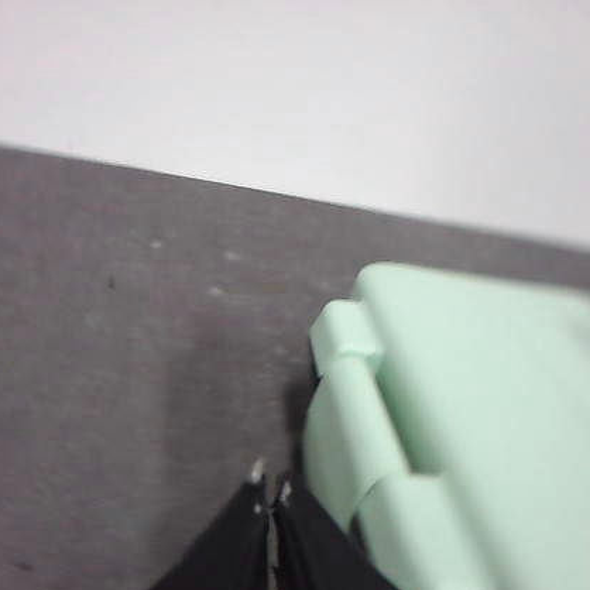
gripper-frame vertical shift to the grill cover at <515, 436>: down: 4.4 cm
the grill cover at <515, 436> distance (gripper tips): 14.1 cm
